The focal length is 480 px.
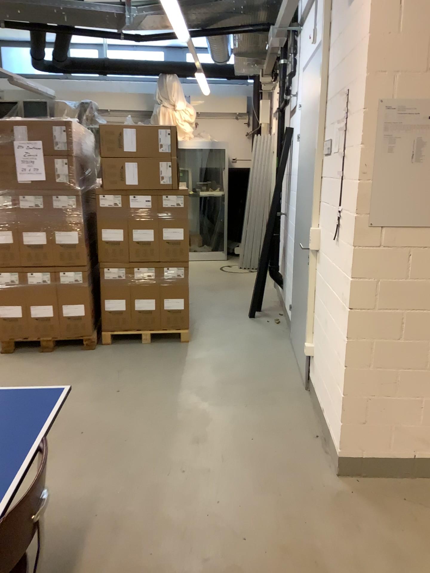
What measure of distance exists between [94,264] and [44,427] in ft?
8.74

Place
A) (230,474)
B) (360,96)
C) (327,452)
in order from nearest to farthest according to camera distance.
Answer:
(360,96), (230,474), (327,452)

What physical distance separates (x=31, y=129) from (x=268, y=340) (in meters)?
2.68

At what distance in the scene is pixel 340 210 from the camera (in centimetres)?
249

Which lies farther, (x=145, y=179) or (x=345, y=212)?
(x=145, y=179)

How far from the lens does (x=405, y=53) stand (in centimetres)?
200

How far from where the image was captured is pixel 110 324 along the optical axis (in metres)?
4.20

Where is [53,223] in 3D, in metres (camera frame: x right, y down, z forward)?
(-1.31, -0.46, 3.90)

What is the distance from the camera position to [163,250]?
4141 millimetres

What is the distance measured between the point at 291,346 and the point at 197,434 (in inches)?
62.4

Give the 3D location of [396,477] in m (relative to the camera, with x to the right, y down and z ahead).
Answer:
(0.92, 0.99, 2.41)

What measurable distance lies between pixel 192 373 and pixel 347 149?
2077 millimetres

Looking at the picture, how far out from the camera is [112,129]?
388cm

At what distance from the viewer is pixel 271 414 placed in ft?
10.00

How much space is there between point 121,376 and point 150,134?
1.96 metres

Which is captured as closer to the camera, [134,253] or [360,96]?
[360,96]

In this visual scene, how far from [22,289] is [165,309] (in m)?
1.21

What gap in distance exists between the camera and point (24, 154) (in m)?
3.77

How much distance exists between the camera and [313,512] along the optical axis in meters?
2.18

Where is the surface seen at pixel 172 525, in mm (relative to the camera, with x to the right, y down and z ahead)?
(-183, 1081, 2098)

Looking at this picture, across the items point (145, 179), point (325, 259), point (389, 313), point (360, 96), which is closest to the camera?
point (360, 96)

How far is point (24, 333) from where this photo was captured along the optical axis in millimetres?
4004

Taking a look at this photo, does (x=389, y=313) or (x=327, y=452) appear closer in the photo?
(x=389, y=313)
